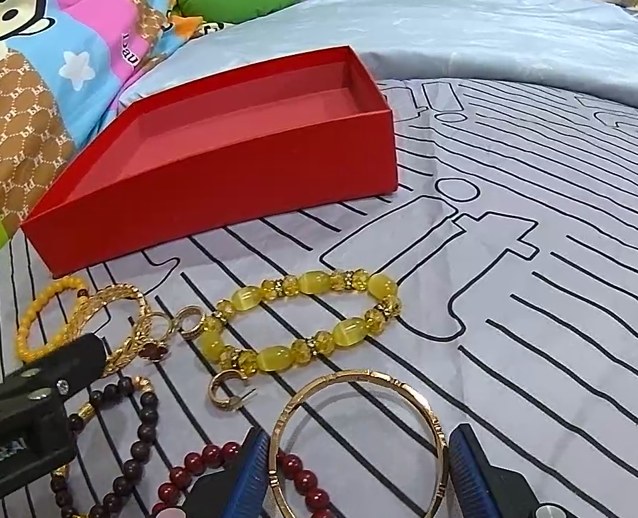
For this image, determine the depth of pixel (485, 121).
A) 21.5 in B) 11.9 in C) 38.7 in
B
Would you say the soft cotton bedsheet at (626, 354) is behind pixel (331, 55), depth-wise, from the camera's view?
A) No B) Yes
A
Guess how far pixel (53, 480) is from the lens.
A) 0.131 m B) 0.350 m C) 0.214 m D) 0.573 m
A
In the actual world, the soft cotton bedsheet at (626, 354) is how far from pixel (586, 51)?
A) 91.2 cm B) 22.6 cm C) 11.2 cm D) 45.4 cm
D
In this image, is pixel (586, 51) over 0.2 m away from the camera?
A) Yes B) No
A
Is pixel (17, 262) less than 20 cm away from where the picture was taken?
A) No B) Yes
A
